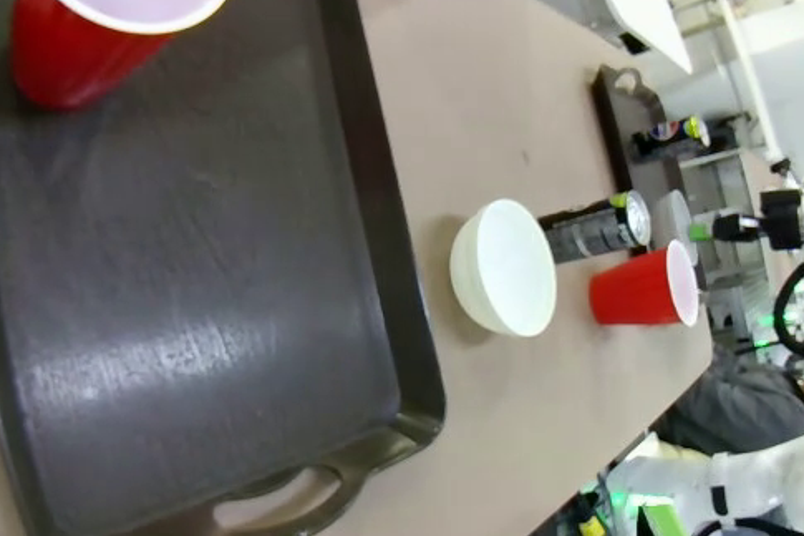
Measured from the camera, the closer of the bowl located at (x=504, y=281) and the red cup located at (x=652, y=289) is the bowl.
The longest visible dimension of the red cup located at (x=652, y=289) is 11.8 cm.
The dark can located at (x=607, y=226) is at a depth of 53.4 cm.
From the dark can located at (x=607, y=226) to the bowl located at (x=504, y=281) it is 13.3 cm.
